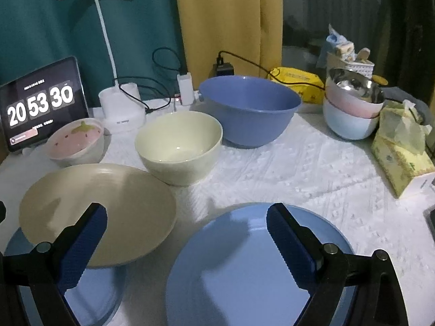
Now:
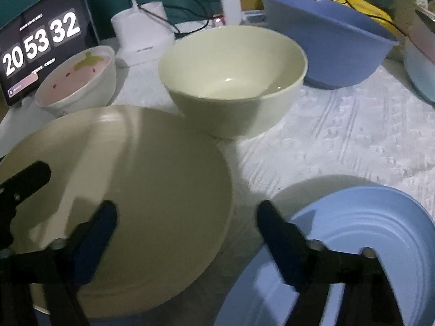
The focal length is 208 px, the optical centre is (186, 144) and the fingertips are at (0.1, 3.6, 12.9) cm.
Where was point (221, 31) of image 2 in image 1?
[174, 115]
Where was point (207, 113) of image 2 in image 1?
[163, 170]
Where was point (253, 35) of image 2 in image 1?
[194, 118]
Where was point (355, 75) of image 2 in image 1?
[265, 138]
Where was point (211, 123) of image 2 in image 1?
[166, 176]
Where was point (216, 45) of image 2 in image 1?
[171, 125]
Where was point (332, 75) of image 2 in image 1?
[250, 140]
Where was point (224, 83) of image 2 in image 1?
[175, 150]
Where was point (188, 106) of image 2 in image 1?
[151, 165]
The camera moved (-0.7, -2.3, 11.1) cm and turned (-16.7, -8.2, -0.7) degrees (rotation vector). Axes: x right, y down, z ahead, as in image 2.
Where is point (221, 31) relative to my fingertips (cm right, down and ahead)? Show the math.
In image 1: (174, 115)
Lens distortion: too large to triangulate
Depth by eye ≈ 18.1 cm
Right of the camera ≈ 3.5 cm
Down from the camera ≈ -11.2 cm
From the fingertips = (right, down, depth) - fingertips = (3.5, -11.2, 18.1) - (0.1, 3.6, 12.9) = (3.4, -14.8, 5.2) cm
Between the fingers? no
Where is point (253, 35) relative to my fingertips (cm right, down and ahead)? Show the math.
In image 1: (194, 118)
Lens distortion: too large to triangulate
Depth by eye ≈ 17.3 cm
Right of the camera ≈ 6.5 cm
Down from the camera ≈ -10.5 cm
From the fingertips = (right, down, depth) - fingertips = (6.5, -10.5, 17.3) - (0.1, 3.6, 12.9) = (6.4, -14.1, 4.4) cm
Between the fingers? no
